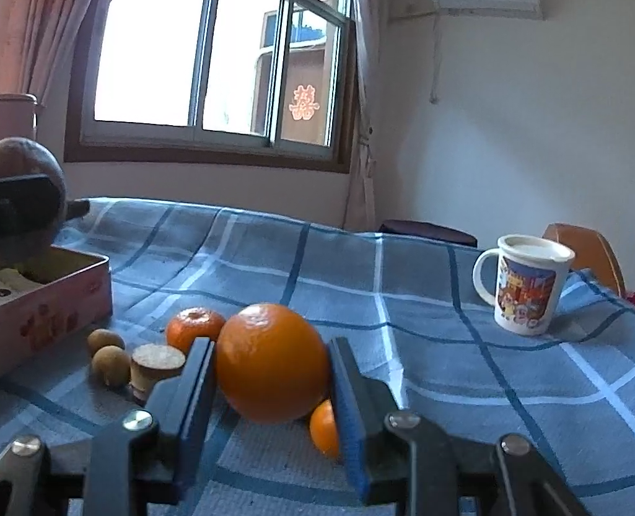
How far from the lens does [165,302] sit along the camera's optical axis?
339 millimetres

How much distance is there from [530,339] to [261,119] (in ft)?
6.22

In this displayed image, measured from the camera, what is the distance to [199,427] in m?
0.08

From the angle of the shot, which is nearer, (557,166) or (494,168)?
(557,166)

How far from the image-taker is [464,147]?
7.828 ft

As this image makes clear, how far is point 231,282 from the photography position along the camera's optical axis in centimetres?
40.7

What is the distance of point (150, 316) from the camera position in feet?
1.02

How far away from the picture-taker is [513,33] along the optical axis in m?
1.98

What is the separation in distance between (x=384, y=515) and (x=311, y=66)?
248.0 cm

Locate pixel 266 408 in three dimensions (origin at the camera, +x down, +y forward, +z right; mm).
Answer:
(43, 101, -14)

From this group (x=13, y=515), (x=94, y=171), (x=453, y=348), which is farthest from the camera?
(x=94, y=171)

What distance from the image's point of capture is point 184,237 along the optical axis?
0.50 metres

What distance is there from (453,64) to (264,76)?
1368mm

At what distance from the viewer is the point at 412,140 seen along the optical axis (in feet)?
8.51

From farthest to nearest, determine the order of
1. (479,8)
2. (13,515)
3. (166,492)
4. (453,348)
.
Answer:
(479,8), (453,348), (166,492), (13,515)

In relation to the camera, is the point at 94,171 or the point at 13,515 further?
the point at 94,171

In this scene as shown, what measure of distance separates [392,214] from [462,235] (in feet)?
2.23

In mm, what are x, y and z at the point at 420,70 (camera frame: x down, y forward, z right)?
(-1337, 2444, 786)

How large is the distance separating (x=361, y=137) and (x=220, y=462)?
2.55 meters

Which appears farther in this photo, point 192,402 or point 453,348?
point 453,348

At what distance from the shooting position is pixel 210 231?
0.51 meters

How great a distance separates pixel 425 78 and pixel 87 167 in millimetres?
2284

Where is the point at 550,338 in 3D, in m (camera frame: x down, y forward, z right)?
(0.089, 0.361, 0.264)
